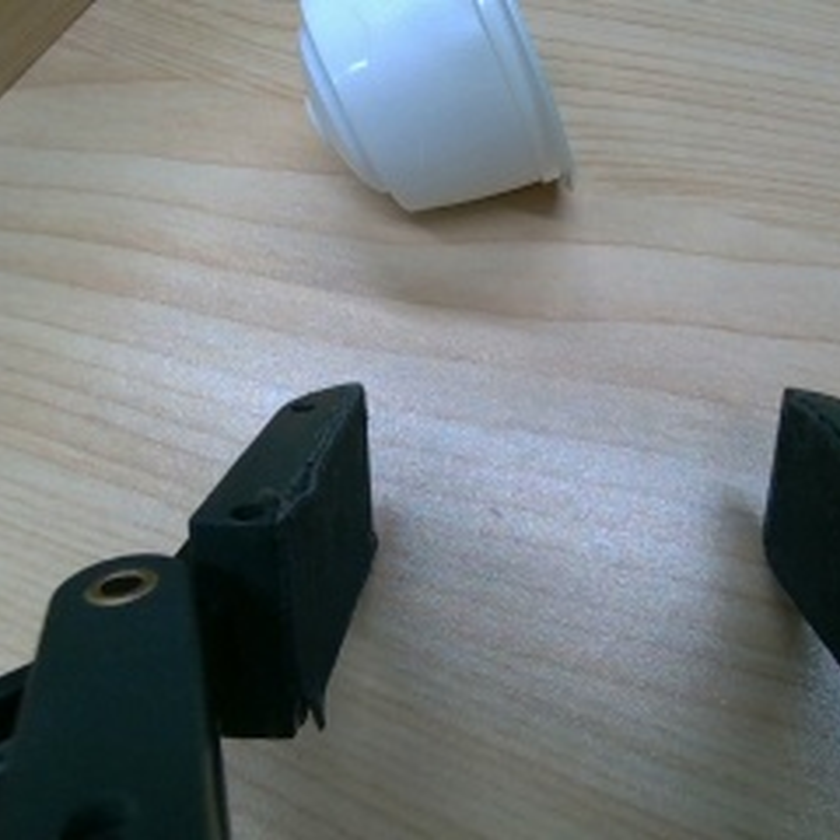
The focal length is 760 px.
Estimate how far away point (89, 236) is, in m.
0.135
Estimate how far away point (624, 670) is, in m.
0.100
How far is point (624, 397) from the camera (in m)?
0.120
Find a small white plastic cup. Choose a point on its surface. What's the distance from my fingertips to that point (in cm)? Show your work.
Where the fingertips would meet: pixel (569, 464), depth ~ 11.2 cm
Small white plastic cup: pixel (432, 106), depth ~ 11.7 cm
Forward = object depth - fingertip depth = 11.7 - 11.2 = 0.5 cm
Right of the fingertips ~ -2.1 cm
Down from the fingertips ~ -5.5 cm
Distance = sqrt(forward**2 + right**2 + down**2) = sqrt(0.5**2 + (-2.1)**2 + (-5.5)**2) = 5.9 cm
